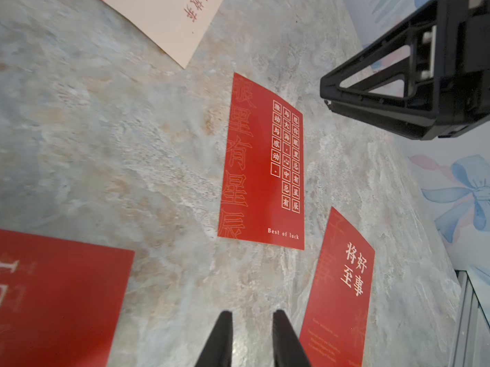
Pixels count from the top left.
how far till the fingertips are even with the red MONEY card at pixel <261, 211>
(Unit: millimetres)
105
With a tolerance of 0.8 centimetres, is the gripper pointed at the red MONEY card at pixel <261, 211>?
no
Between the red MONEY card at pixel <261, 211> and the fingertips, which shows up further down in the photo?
the fingertips
